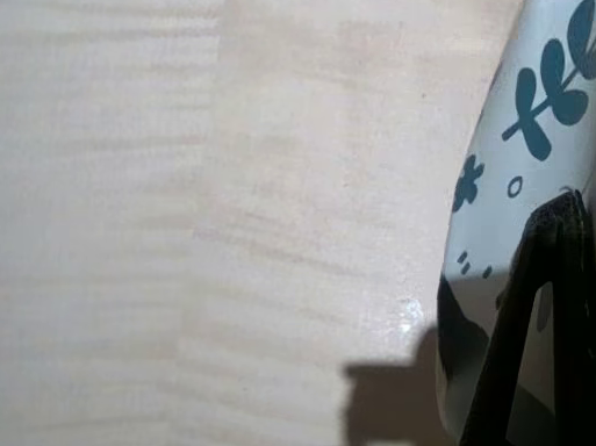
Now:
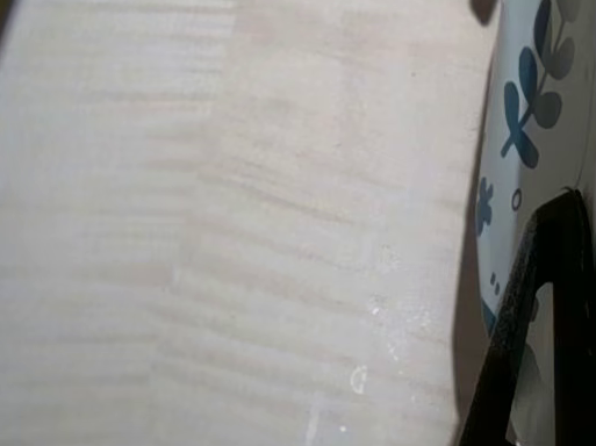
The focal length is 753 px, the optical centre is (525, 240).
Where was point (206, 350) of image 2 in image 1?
[220, 426]
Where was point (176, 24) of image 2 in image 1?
[154, 53]
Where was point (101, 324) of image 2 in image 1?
[108, 405]
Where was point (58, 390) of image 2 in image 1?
out of view
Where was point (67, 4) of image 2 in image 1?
[32, 37]
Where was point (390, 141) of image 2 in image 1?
[403, 176]
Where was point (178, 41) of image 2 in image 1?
[158, 73]
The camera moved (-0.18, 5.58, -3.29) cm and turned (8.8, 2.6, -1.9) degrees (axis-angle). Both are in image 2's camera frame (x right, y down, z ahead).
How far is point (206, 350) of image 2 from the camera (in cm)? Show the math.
In image 1: (220, 426)
Lens distortion: small
With the camera's turn undone = (220, 426) rotated by (-8.8, -2.6, 1.9) degrees = (154, 548)
Parallax in y = 548 - 350 = 198 px
Pixels from centre = 548 - 240 = 308 px
Depth = (focal length * move down - pixels from centre * move ahead) / parallax = (753 * 5.58 - 308 * (-3.29)) / 198 = (4201.74 - (-1013.32)) / 198 = 5215.06 / 198 = 26.3 cm
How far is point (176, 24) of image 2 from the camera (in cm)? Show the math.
In image 1: (154, 53)
Lens distortion: small
With the camera's turn undone = (154, 53) rotated by (-8.8, -2.6, 1.9) degrees = (126, 157)
Parallax in y = 157 - 24 = 133 px
Pixels from centre = 157 - 240 = -83 px
Depth = (focal length * move down - pixels from centre * move ahead) / parallax = (753 * 5.58 - (-83) * (-3.29)) / 133 = (4201.74 - 273.07) / 133 = 3928.67 / 133 = 29.5 cm
